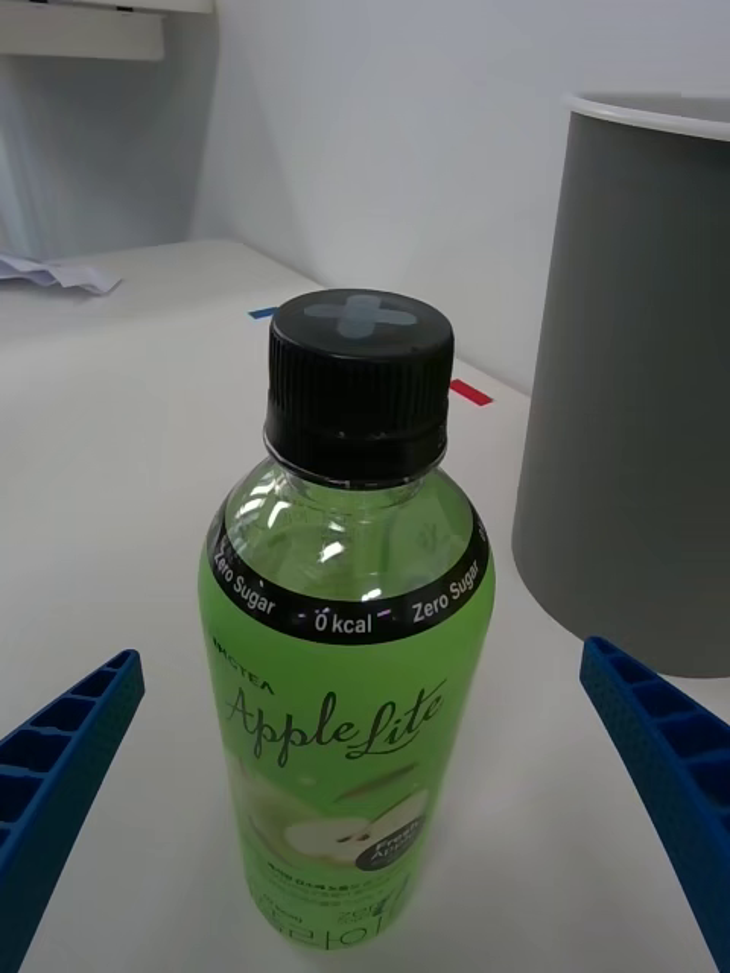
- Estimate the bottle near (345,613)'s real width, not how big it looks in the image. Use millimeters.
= 57
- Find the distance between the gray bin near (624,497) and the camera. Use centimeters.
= 25.3
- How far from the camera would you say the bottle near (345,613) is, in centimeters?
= 10.1
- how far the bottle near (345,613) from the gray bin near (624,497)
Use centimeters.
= 19.1
